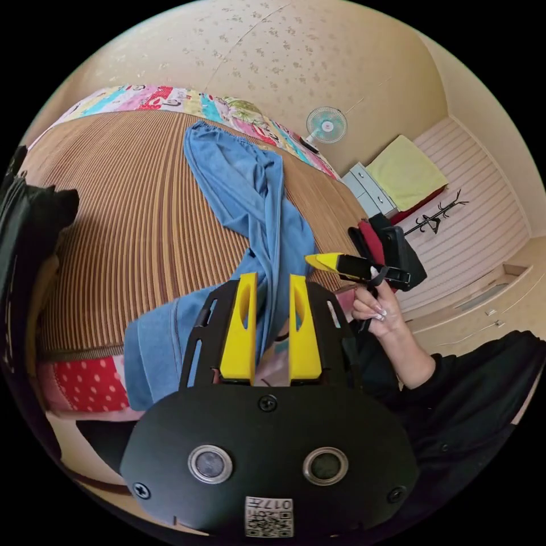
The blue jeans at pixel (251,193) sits 41.8 centimeters from the camera.
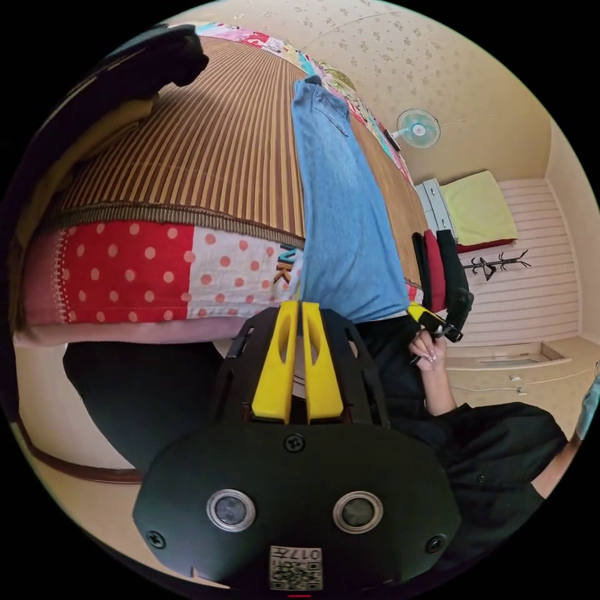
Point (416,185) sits 198.2 centimeters from the camera.
